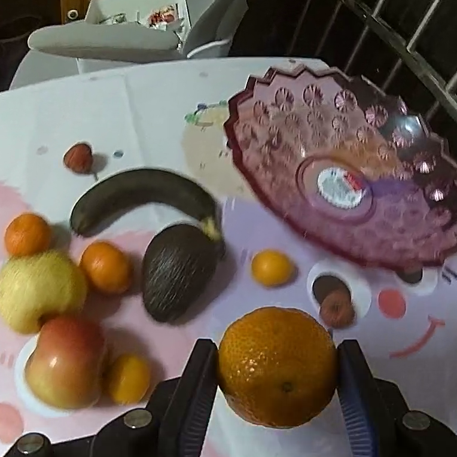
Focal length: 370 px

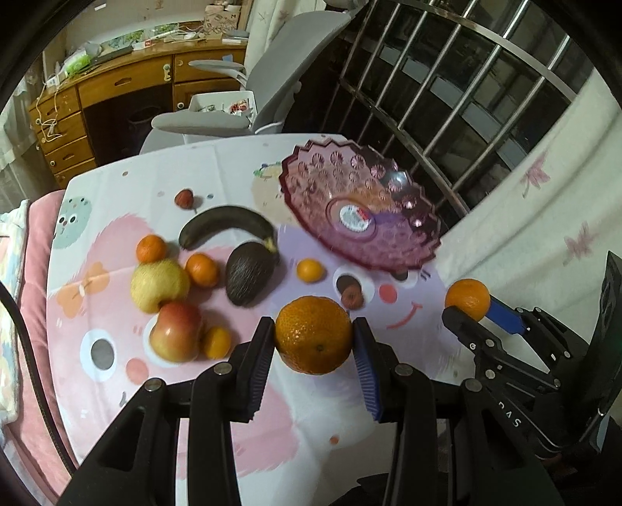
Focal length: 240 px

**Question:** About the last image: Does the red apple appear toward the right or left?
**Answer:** left

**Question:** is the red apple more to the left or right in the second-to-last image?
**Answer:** left

